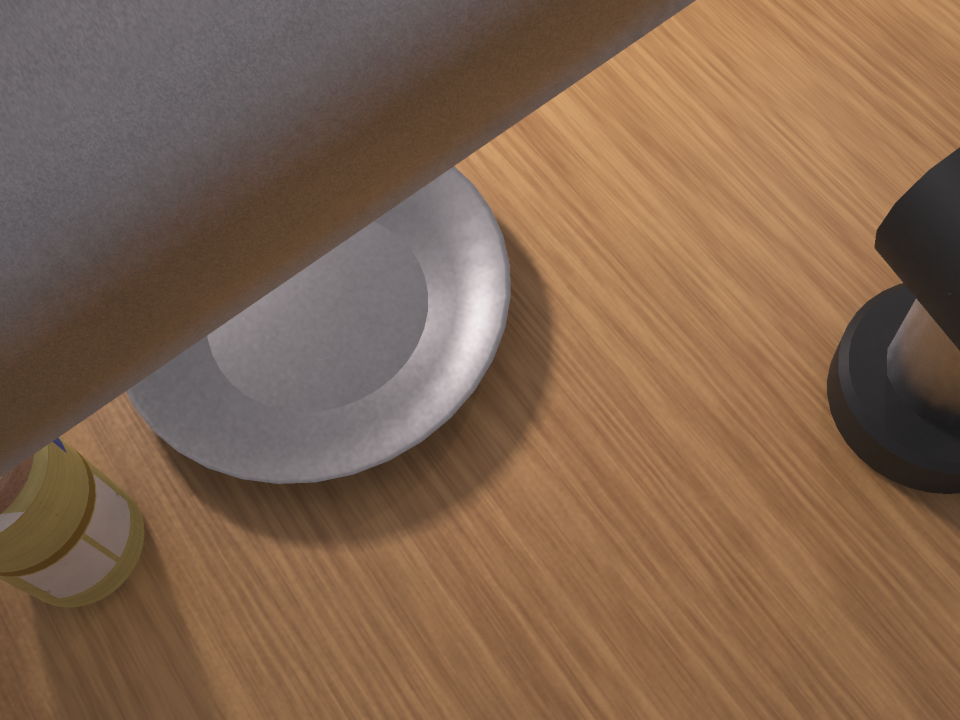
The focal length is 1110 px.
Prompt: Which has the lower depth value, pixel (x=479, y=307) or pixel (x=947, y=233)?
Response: pixel (x=947, y=233)

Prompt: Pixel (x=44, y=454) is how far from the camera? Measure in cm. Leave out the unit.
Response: 44.7

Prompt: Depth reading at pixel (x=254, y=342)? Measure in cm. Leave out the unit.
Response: 58.7

